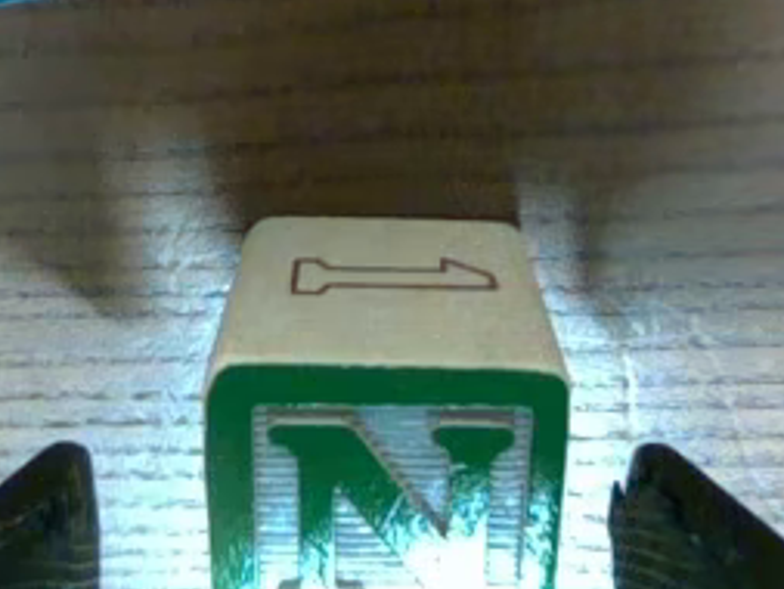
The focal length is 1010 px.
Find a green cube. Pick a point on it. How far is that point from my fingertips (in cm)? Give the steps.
Where the fingertips would meet: at (337, 503), depth ~ 9.5 cm
Green cube: at (385, 404), depth ~ 8.1 cm
Ahead = object depth - fingertip depth = 8.1 - 9.5 = -1.4 cm
Right of the fingertips ~ 0.4 cm
Down from the fingertips ~ -1.3 cm
Total distance = sqrt(ahead**2 + right**2 + down**2) = sqrt((-1.4)**2 + 0.4**2 + (-1.3)**2) = 2.0 cm
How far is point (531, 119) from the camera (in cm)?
10.4
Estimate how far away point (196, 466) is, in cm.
11.8
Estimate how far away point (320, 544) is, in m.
0.084
